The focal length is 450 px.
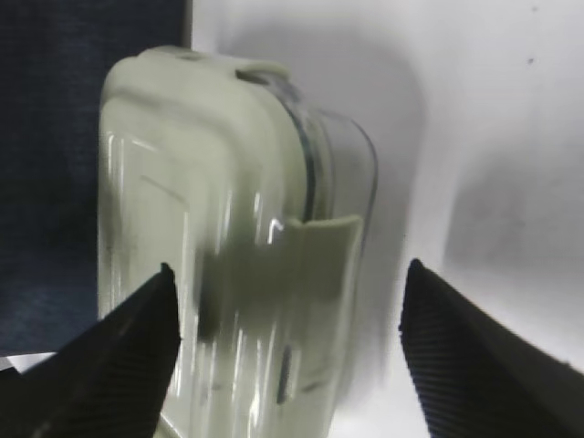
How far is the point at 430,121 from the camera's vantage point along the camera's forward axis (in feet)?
0.47

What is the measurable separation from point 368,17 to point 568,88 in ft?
0.23

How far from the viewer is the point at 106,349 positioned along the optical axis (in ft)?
0.26

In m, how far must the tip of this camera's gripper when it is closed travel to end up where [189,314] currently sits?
0.03

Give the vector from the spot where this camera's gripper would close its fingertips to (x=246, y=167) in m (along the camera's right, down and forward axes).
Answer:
(-0.011, -0.034, -0.009)

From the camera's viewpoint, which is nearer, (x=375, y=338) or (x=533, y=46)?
(x=533, y=46)

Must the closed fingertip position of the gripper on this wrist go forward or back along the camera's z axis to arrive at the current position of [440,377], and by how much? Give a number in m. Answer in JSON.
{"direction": "back", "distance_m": 0.025}

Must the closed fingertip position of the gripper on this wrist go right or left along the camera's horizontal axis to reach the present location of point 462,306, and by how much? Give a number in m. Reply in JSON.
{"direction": "right", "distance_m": 0.036}

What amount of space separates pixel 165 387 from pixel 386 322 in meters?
0.08

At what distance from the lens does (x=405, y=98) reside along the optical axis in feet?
0.49

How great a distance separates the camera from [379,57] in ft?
0.51

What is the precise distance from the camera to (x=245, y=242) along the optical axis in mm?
116

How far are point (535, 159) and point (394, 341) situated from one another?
7.9cm

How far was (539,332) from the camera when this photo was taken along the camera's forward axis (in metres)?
0.13

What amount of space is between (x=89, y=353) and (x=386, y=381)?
0.390 feet

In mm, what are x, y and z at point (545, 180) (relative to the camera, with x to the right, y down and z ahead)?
(68, -6, 123)

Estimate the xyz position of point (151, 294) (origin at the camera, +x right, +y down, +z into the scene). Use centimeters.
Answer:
(-3.1, 2.0, 9.9)

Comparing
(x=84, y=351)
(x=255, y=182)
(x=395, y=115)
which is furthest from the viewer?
(x=395, y=115)

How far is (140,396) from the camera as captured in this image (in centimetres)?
9.3

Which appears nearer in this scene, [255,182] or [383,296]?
[255,182]

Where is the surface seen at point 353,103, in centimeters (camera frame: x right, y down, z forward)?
(2.2, -3.6, 16.3)

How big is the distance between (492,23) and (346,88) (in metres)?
0.05

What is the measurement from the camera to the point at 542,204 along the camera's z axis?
0.12 meters

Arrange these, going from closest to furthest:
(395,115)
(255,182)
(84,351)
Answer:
(84,351)
(255,182)
(395,115)

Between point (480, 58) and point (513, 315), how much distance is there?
7.5 cm

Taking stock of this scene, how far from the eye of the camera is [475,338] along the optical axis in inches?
3.24
